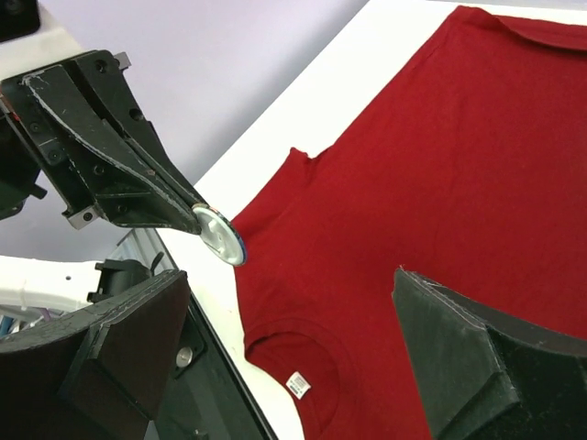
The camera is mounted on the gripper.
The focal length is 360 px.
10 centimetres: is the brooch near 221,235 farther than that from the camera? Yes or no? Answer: yes
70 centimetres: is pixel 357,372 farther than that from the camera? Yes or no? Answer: no
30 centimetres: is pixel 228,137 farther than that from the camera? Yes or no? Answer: yes
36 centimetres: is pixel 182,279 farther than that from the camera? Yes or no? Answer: no
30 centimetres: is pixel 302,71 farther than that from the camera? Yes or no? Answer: yes
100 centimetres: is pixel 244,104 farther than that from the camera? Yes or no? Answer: no
